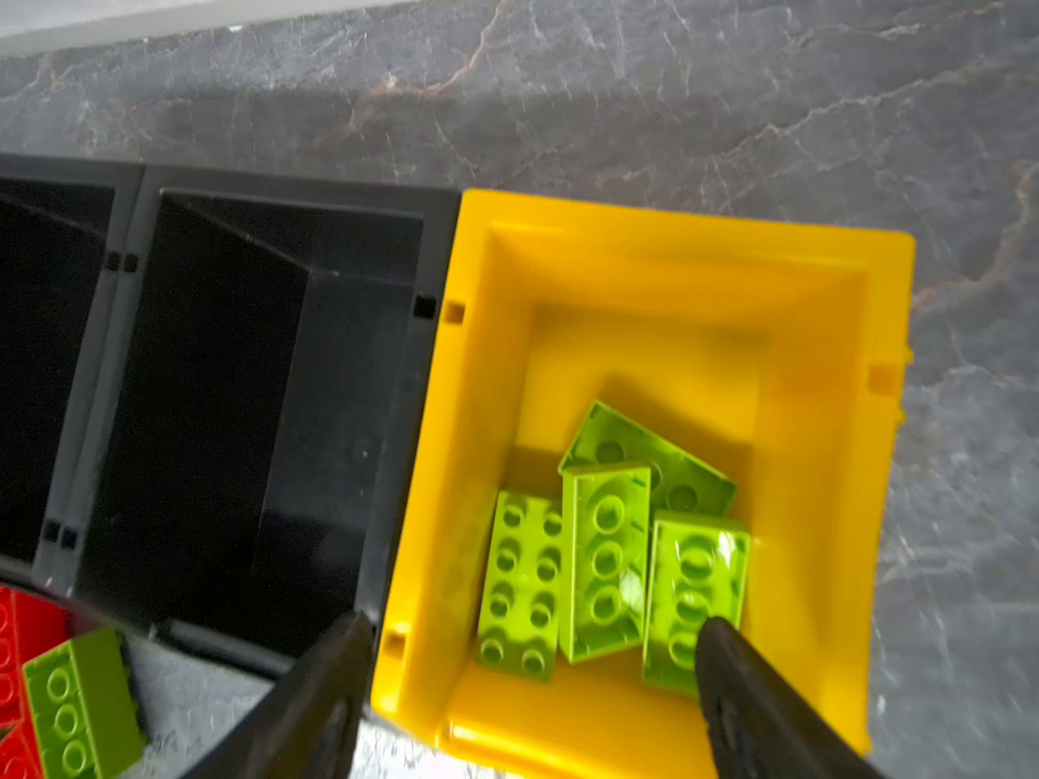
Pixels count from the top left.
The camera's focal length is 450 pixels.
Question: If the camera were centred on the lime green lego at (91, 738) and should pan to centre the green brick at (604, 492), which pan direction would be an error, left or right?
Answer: left

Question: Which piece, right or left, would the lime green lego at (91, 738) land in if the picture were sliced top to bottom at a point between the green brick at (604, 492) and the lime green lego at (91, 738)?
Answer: left

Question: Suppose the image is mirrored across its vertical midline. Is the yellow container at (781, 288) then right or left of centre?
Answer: left

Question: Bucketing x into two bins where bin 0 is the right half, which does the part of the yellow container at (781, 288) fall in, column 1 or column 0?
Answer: column 0

